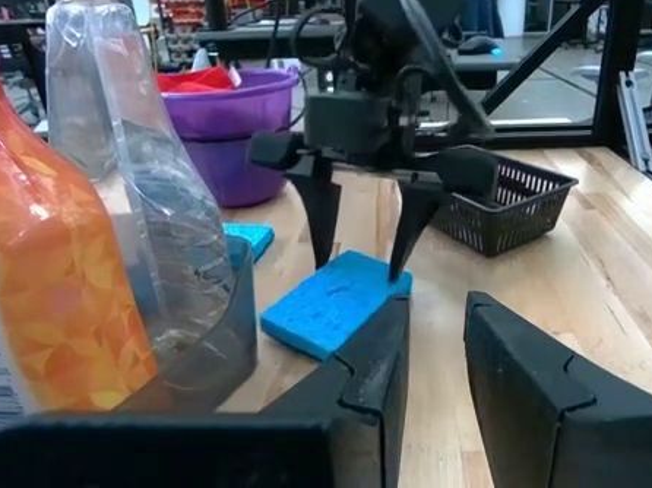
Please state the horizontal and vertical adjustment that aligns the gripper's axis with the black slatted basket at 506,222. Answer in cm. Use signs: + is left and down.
[-8.4, +7.8]
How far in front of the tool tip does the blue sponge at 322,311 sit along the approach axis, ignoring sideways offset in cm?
18.9
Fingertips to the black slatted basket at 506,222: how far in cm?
31.1
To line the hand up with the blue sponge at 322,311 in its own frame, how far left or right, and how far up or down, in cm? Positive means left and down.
[+6.1, +10.8]
